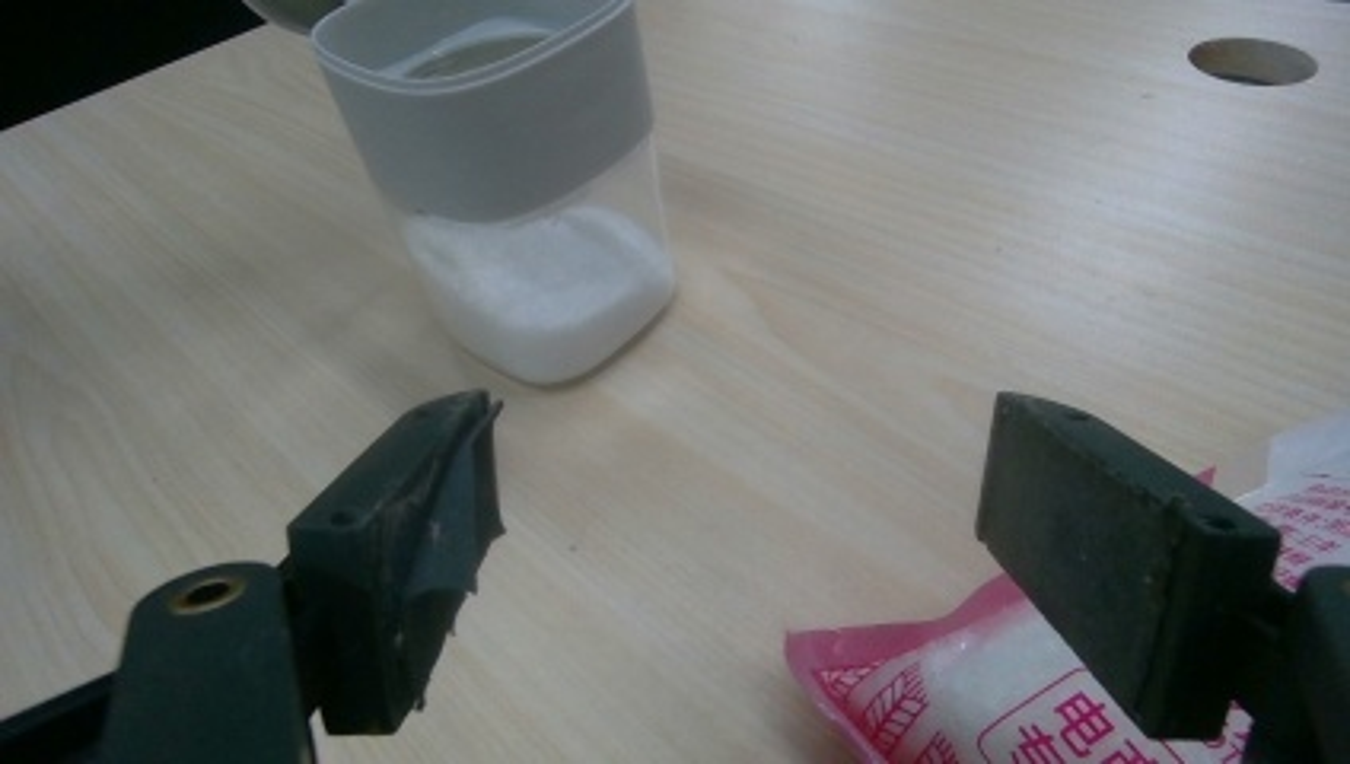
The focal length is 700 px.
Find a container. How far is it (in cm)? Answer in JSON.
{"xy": [520, 192], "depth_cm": 17.2}
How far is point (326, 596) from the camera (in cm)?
6.4
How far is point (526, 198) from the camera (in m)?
0.174
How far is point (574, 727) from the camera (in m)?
0.158
